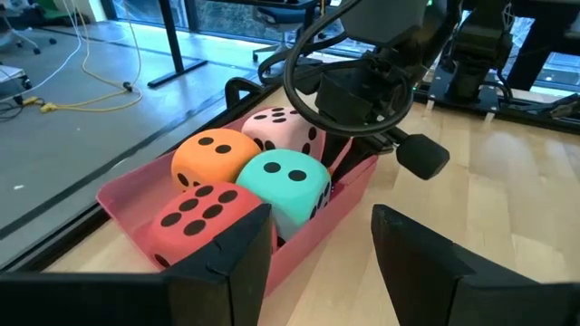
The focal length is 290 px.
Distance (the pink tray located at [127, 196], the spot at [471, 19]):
22.6 in
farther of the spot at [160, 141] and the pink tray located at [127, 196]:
The spot at [160, 141]
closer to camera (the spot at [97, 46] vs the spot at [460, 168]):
The spot at [460, 168]
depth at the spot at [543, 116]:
20.5 in
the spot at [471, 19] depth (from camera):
18.8 in
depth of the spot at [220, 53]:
121.2 in
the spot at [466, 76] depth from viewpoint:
21.1 in
